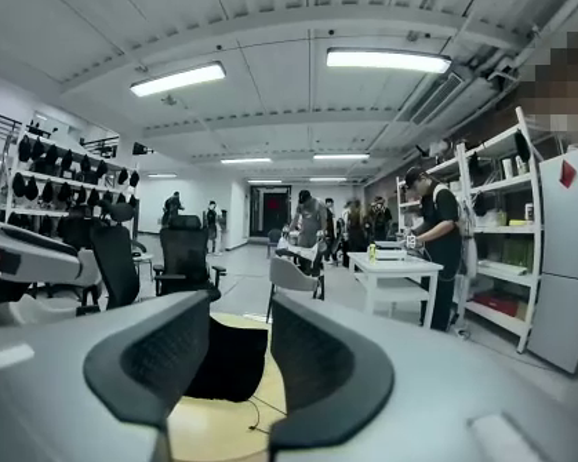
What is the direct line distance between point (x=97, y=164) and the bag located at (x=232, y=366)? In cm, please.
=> ~318.5cm
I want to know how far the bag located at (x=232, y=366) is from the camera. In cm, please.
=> ~51.5cm
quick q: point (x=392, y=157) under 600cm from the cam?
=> yes
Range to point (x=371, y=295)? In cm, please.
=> ~157.0cm
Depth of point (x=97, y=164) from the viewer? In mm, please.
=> ~2024mm
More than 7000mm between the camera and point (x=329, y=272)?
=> no
